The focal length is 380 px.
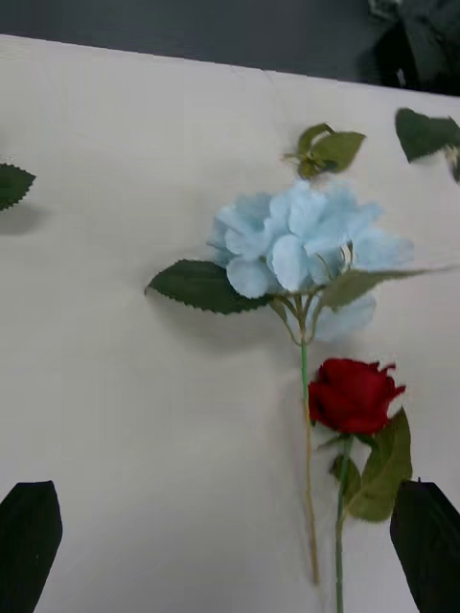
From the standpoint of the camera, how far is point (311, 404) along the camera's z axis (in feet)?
1.059

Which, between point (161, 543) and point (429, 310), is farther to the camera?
point (429, 310)

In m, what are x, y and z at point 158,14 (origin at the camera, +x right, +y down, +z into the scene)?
(-0.258, -1.088, 1.382)

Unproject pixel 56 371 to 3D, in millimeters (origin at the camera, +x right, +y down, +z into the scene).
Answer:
(-111, 42, 241)

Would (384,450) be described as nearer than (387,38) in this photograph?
Yes

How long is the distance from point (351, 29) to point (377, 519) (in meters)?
2.507

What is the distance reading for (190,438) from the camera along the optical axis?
277 millimetres

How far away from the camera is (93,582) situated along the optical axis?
0.227 metres

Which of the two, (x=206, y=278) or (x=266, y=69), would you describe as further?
(x=266, y=69)

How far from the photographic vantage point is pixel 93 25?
1233 mm

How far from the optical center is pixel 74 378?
246 mm

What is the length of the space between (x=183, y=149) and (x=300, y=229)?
6.12 inches

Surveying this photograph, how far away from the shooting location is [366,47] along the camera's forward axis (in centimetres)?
208.6

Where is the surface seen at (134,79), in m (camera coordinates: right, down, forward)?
(-0.080, -0.195, 0.319)

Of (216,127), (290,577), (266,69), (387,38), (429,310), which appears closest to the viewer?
(290,577)

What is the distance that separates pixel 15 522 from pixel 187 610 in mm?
230

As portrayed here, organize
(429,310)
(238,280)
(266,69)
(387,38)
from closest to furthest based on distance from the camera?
1. (238,280)
2. (429,310)
3. (266,69)
4. (387,38)

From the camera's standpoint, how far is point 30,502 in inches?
3.52

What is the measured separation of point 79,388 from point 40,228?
0.366 ft

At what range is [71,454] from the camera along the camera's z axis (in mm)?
235

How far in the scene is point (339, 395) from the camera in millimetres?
303

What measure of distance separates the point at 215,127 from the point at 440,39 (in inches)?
101.44

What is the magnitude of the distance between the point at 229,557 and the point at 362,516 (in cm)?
11.2
